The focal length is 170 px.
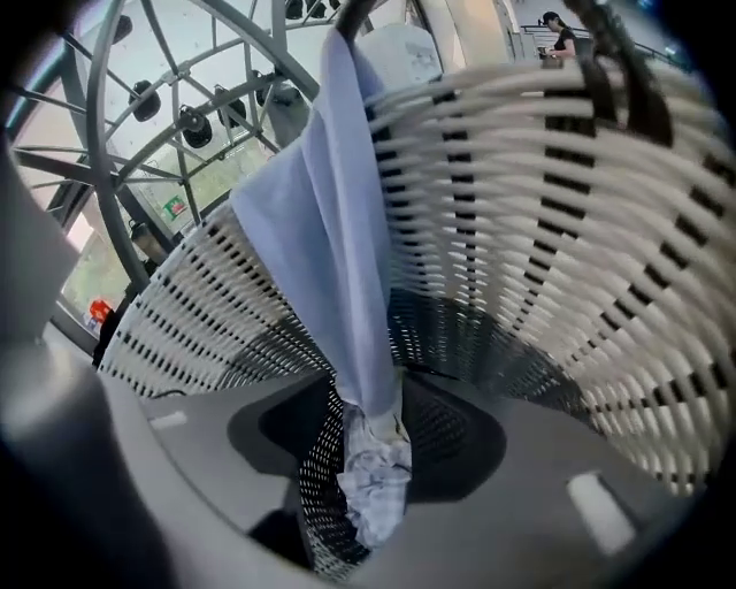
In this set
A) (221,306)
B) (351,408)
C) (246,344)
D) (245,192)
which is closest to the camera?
(245,192)

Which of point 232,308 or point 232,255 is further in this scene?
point 232,308

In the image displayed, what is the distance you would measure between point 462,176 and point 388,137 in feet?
0.13

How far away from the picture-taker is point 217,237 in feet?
0.41

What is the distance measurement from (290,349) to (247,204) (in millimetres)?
188

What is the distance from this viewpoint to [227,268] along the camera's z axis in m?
0.15

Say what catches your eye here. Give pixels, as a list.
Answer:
- lavender cloth [346,231]
- crumpled white-blue cloth [369,484]

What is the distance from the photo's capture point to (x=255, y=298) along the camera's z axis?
17.0cm

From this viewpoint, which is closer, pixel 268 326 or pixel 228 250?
pixel 228 250

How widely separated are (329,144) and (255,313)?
18.3 centimetres

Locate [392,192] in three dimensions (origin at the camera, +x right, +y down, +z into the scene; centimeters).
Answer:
(1.4, -5.5, 9.3)

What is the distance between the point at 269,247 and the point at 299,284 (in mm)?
33

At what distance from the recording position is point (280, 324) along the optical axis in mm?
198

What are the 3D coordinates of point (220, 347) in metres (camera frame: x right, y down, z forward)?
(-0.185, 0.076, 0.173)

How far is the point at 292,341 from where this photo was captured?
0.22 m

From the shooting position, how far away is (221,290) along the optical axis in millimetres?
152

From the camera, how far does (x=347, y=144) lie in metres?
0.07

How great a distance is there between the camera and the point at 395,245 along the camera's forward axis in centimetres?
12.3
